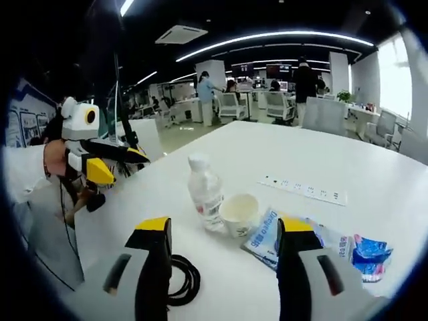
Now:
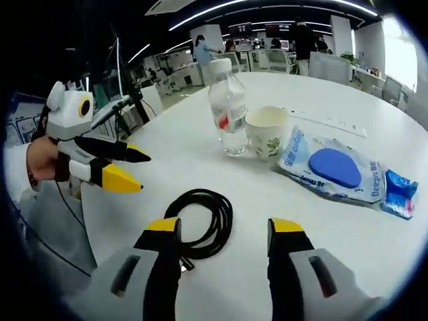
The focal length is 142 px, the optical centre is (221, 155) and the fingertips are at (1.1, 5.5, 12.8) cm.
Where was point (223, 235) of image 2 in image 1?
[192, 293]
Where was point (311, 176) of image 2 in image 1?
[273, 257]
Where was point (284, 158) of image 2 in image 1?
[252, 240]
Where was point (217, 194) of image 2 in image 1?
[190, 264]
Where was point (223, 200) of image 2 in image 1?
[194, 269]
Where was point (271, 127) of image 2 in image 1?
[238, 222]
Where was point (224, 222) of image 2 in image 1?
[194, 284]
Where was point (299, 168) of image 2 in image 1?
[264, 249]
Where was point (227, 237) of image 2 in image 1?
[195, 295]
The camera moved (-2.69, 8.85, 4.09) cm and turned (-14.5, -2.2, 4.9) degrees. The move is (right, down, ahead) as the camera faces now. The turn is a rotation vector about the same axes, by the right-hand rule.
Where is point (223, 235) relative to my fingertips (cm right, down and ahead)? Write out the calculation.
Same point in image 1: (192, 293)
Lens distortion: too large to triangulate
Estimated depth ≈ 15.6 cm
Right of the camera ≈ 0.2 cm
Down from the camera ≈ 10.0 cm
From the fingertips = (right, down, depth) - fingertips = (0.2, 10.0, 15.6) - (1.1, 5.5, 12.8) = (-0.9, 4.5, 2.8) cm
Between the fingers? no
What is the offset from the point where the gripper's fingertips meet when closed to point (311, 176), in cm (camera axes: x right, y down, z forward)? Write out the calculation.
Same point in image 1: (273, 257)
Lens distortion: large, but it mostly cancels out here
Corrected for the turn = (273, 257) rotated by (14.5, 2.2, -4.9) degrees = (278, 207)
Shift in x = 278 - 311 = -33 px
Pixels from centre = 278 - 221 = 57 px
Depth = (focal length × move right - pixels from centre × move ahead) / shift = (142 × (-2.69) - 57 × 4.09) / (-33) = (-381.98 - 233.13) / (-33) = -615.11 / (-33) = 18.6 cm
Right of the camera ≈ 13.9 cm
Down from the camera ≈ 3.3 cm
From the fingertips = (right, down, depth) - fingertips = (13.9, 3.3, 18.6) - (1.1, 5.5, 12.8) = (12.8, -2.2, 5.8) cm
Between the fingers? no
